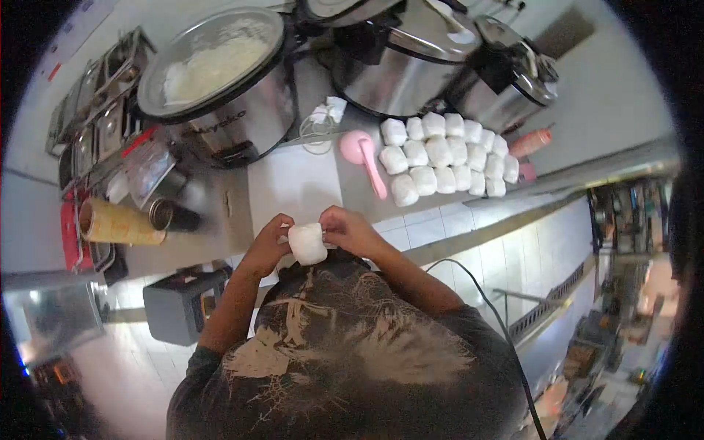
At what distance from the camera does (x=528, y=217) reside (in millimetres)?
1578

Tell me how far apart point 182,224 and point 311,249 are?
1.624 ft

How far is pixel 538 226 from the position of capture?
159.6cm

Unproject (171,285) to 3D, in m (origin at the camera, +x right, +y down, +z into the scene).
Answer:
(-0.900, 0.301, 0.895)

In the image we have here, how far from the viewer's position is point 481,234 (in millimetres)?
1589

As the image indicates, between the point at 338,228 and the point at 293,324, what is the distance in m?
0.23

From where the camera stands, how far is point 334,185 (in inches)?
23.87

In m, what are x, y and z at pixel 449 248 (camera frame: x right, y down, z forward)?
(0.765, 0.154, 1.500)

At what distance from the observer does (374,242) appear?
419 mm

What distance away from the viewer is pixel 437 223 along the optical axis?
4.987ft

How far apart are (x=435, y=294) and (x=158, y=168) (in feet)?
2.38

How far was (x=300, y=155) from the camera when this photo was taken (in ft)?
1.98

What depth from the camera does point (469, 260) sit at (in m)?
1.54

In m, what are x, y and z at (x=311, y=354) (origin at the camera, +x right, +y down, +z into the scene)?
(-0.035, 0.140, 0.220)

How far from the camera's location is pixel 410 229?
148.5 centimetres
